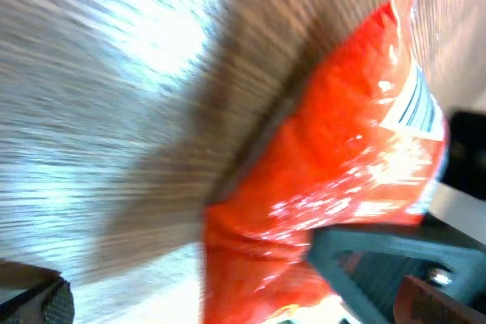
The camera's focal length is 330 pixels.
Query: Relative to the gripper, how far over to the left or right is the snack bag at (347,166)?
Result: For the fingers to line up with the snack bag, the hand should shift 3.8 cm to the right.
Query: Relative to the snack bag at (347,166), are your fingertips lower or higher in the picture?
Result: In the picture, the fingertips appear lower than the snack bag at (347,166).
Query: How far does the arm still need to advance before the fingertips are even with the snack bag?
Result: Projected onto the approach axis, the distance from the fingertips to the snack bag comes to 2.5 cm.
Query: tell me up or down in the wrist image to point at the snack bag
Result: In my own camera frame, to point at the snack bag I have to go up.
